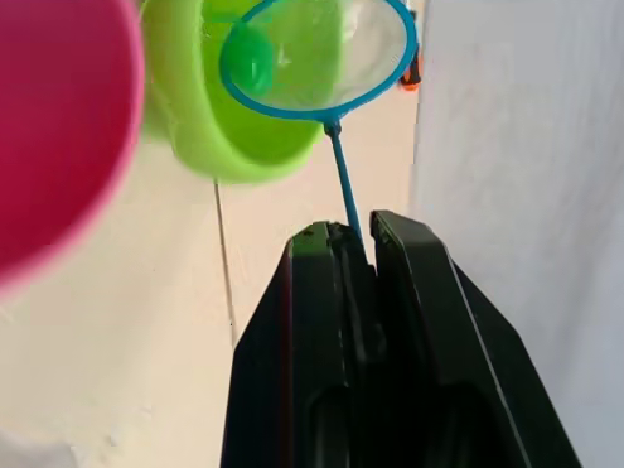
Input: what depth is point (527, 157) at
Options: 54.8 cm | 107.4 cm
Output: 54.8 cm
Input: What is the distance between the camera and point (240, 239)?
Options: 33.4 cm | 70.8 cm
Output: 33.4 cm
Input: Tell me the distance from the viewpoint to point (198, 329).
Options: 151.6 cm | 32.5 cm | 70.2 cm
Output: 32.5 cm
